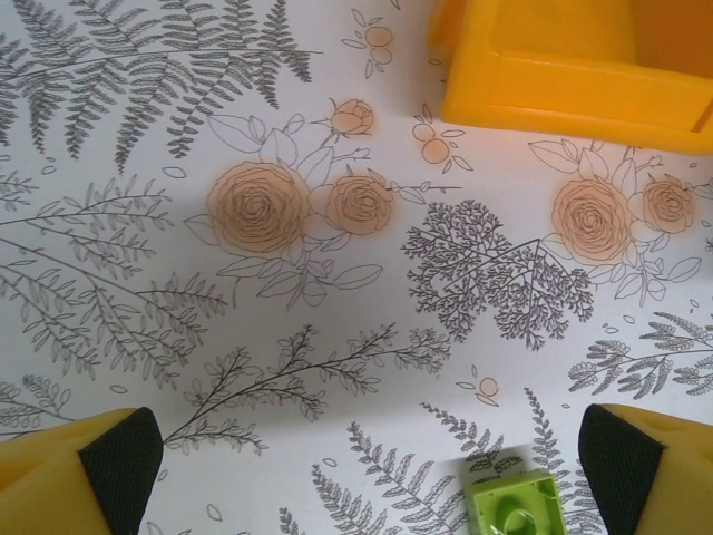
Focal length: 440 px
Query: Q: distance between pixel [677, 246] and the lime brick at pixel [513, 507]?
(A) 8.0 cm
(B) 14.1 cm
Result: B
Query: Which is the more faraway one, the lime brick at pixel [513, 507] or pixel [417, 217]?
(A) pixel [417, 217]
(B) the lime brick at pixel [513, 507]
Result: A
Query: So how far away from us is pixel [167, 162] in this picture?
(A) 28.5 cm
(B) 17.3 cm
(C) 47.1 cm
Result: B
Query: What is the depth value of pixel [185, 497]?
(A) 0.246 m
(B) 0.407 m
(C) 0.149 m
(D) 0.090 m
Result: C
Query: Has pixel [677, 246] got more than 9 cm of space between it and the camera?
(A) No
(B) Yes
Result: B
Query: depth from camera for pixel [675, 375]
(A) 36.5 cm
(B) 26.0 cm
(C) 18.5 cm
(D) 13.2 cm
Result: C
